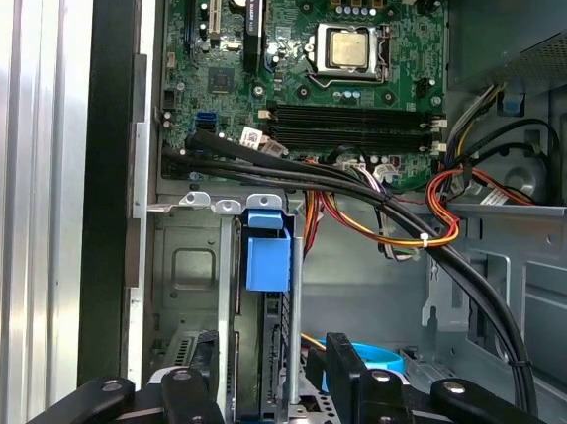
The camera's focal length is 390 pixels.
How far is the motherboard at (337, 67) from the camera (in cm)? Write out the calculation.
Real size ~ 24.6 cm
Endpoints: (164, 64), (443, 69)
Size in the image = sqrt((443 - 164)**2 + (69 - 64)**2) = 279 px
Distance from the camera = focal length * real size / size in the image = 390 * 24.6 / 279 = 34.4 cm
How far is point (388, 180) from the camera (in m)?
0.335
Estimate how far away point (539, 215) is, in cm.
23.3
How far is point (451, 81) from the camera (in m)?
0.349
